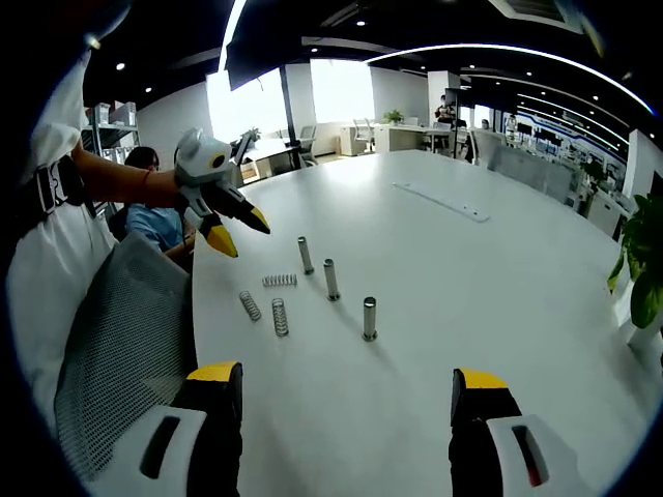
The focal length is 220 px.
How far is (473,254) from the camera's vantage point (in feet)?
1.07

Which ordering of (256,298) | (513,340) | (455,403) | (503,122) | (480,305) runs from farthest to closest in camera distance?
(503,122)
(256,298)
(480,305)
(513,340)
(455,403)

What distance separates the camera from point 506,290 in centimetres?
25.6

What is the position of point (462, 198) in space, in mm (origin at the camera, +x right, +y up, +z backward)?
(333, 181, -515)

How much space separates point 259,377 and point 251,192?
0.65m

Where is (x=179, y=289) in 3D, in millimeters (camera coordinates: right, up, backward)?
(-282, -43, -310)

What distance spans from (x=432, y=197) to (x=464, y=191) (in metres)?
0.14

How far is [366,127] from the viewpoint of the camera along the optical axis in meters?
3.88

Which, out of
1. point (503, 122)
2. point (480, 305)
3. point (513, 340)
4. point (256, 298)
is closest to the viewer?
point (513, 340)

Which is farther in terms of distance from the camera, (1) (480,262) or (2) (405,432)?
(1) (480,262)

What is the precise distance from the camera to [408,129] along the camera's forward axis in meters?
3.13

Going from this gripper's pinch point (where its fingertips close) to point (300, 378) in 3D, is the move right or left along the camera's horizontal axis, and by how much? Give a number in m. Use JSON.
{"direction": "left", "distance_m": 0.044}

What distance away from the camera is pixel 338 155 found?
177.77 inches

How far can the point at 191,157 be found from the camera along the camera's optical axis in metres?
0.21

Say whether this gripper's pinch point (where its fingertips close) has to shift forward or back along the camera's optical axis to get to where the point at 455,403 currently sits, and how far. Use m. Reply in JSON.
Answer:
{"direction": "back", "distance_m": 0.050}

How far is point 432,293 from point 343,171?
633mm

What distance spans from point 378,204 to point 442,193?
8.31 inches

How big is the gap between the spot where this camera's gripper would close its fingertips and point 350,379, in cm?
8.5

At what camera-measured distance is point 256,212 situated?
0.987 ft

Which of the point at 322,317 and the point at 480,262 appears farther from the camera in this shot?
the point at 480,262

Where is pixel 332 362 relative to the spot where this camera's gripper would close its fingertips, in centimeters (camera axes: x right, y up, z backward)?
(-1.3, -3.9, -8.5)

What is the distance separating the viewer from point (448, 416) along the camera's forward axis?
0.485 feet

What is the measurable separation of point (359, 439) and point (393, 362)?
0.281 ft

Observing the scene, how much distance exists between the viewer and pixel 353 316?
256mm

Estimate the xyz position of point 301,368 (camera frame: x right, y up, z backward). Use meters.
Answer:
(-0.040, -0.107, -0.207)

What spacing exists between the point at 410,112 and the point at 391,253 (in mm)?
6003
